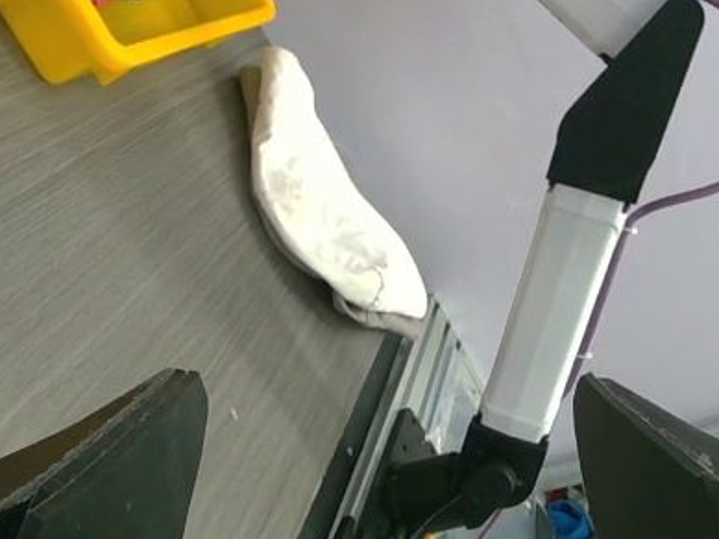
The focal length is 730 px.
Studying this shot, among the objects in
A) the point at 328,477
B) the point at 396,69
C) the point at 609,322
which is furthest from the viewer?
the point at 609,322

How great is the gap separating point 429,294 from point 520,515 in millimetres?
296

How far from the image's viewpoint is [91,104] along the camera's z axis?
47.7 centimetres

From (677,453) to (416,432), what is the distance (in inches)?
24.01

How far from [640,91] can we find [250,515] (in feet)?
1.179

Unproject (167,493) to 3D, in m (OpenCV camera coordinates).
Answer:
(-0.034, 0.039, 0.128)

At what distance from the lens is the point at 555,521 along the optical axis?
95.5cm

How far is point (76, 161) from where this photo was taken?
0.447 m

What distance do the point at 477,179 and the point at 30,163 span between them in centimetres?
49.4

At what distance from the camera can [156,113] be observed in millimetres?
534

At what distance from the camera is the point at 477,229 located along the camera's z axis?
32.42 inches

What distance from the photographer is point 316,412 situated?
1.890ft

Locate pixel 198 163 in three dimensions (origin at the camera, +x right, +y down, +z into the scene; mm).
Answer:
(-120, -79, 557)

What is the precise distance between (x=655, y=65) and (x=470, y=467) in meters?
0.316

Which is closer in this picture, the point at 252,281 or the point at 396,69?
the point at 252,281

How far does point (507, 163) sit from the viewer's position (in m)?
0.780

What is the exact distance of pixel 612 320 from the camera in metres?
0.832

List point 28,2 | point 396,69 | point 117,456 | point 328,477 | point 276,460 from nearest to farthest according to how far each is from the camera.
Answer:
point 117,456 < point 28,2 < point 276,460 < point 328,477 < point 396,69

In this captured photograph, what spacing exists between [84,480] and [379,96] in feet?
2.364

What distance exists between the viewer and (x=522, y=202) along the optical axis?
31.32 inches

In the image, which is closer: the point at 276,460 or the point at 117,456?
the point at 117,456

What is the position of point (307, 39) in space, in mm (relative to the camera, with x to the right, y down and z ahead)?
(-53, -240, 774)

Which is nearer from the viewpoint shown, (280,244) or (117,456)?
(117,456)
